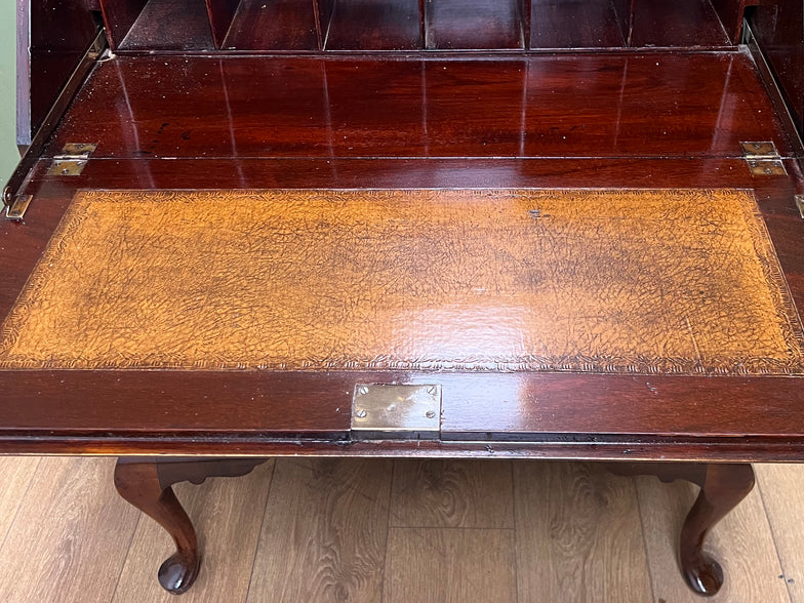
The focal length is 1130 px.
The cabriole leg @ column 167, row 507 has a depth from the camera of 135.3 centimeters.
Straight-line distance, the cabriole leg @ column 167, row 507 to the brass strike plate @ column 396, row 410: 53.9 centimeters.
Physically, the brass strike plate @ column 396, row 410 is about 7.4 centimeters in length.
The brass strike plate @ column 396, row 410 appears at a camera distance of 94.8 centimeters.
